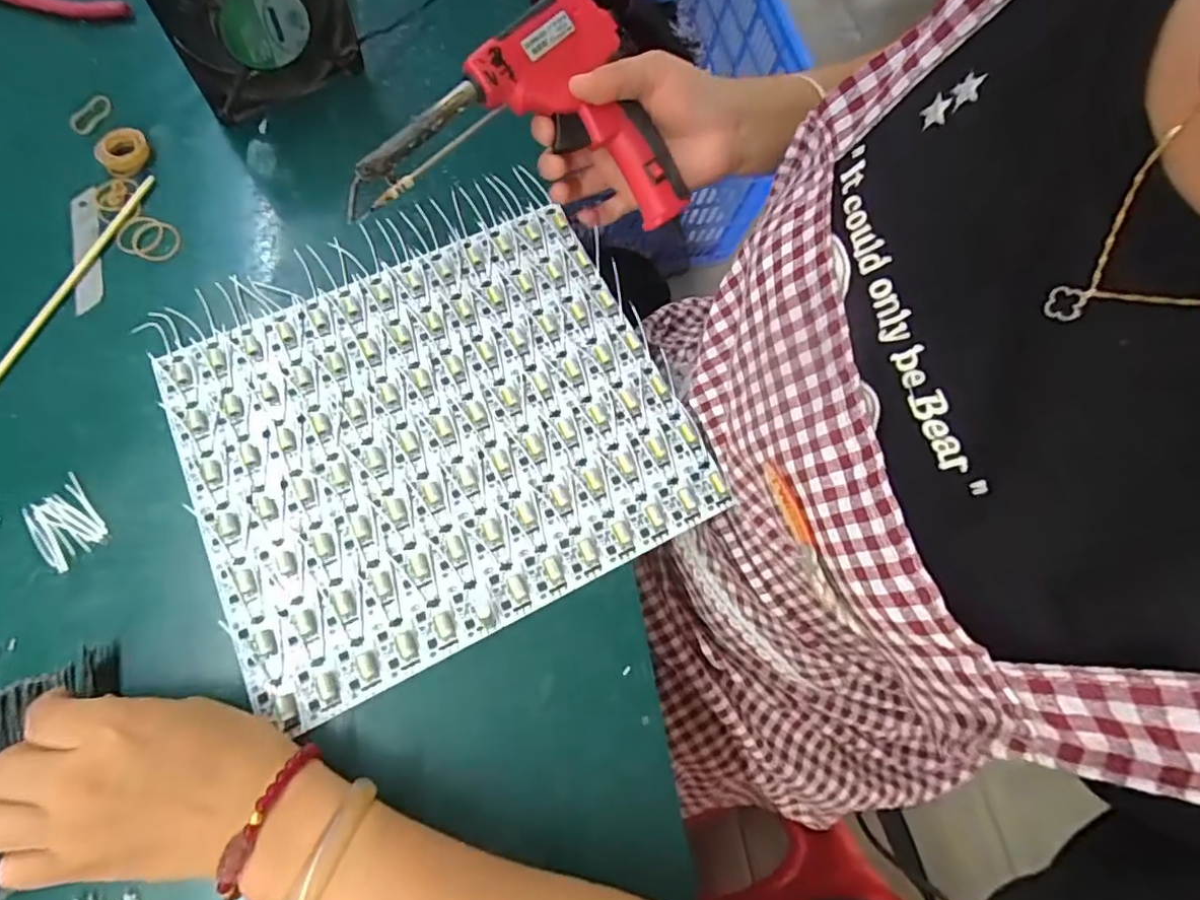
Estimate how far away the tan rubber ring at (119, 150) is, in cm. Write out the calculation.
Edge pixels: (93, 152), (152, 152)
Physical size ≈ 4.3 cm
Apparent size = 152 - 93 = 59 px
Focal length ≈ 600 px
Distance = focal length · physical size / apparent size = 600 · 4.3 / 59 = 43.7 cm
